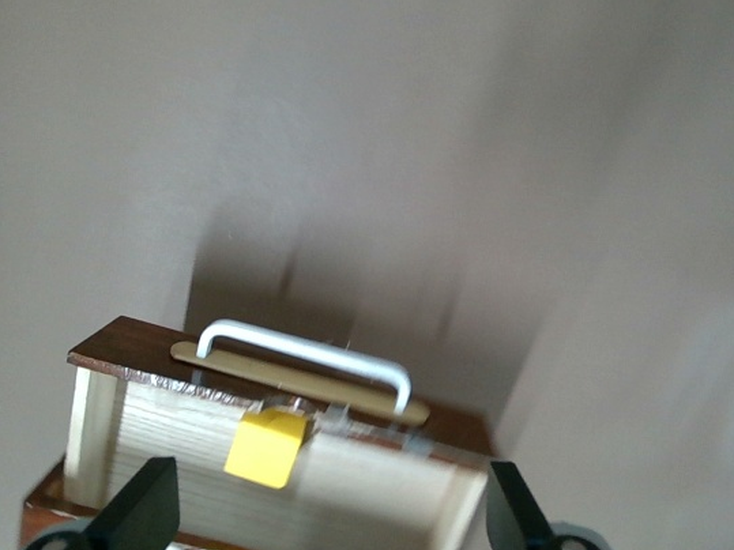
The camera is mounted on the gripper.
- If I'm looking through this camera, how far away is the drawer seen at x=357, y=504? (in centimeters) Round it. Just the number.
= 47
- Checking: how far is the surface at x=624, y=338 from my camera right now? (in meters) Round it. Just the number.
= 0.55
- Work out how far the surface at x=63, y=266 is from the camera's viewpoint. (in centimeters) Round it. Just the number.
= 55
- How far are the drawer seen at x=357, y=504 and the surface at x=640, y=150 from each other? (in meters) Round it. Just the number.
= 0.42
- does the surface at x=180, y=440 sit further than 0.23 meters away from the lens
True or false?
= True.
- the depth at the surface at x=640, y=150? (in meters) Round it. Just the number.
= 0.49
